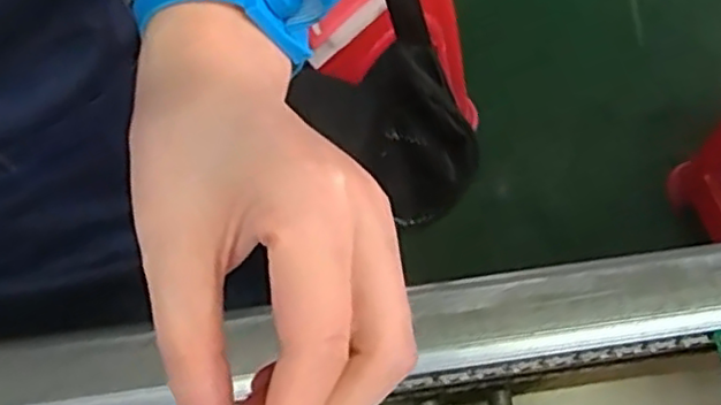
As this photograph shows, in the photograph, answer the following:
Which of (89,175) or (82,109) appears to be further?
(89,175)

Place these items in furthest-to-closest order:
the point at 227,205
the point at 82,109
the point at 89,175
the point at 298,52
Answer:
1. the point at 89,175
2. the point at 82,109
3. the point at 298,52
4. the point at 227,205

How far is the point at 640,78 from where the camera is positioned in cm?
129.8

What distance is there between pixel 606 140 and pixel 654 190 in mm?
134

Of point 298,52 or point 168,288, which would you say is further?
point 298,52

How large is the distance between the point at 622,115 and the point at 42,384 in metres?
1.159

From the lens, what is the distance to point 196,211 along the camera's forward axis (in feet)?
0.652

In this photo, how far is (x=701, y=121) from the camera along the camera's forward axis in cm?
124.8

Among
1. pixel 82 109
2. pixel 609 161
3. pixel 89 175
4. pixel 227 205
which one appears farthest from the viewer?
pixel 609 161

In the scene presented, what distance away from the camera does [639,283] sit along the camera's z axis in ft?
1.235

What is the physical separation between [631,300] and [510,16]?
3.702 feet

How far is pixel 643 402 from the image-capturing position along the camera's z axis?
1.510 feet

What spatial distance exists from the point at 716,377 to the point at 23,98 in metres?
0.423

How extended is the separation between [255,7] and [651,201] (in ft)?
3.915

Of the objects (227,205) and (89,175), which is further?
(89,175)

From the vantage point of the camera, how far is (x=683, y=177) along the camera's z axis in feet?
3.659

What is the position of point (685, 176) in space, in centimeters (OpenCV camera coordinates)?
(53.2, -4.2, 111.0)

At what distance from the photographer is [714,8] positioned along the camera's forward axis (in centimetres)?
134.3

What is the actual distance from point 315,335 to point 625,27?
1318 mm

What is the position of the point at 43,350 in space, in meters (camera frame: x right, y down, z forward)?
(-0.159, 0.076, 0.409)

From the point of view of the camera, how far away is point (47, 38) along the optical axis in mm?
313

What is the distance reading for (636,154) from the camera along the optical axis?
130.3 centimetres

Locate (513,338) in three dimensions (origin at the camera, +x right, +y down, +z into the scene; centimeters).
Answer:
(8.3, 7.2, 37.8)
